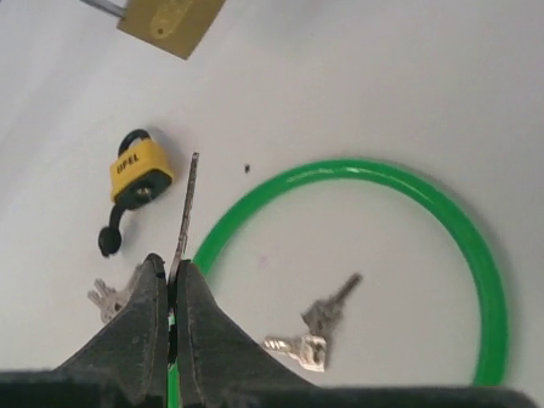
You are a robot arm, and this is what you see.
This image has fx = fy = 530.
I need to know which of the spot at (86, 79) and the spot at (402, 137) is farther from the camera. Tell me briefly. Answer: I'd go with the spot at (86, 79).
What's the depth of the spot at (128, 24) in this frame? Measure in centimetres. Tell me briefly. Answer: Depth: 30.5 cm.
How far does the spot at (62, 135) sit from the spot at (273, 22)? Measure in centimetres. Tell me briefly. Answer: Best guess: 22.0 cm.
